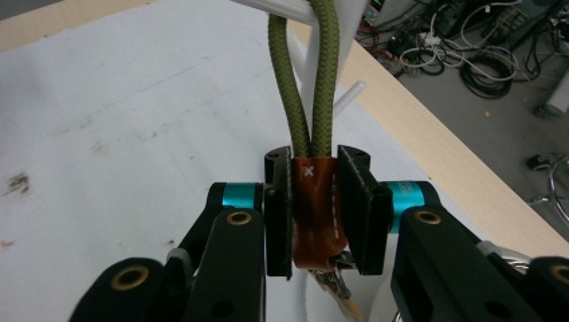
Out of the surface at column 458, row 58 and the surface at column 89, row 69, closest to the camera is the surface at column 89, row 69.
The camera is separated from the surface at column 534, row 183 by 102.8 cm.
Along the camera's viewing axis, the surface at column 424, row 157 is 32.6 cm out.
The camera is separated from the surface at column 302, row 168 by 9.8 cm.
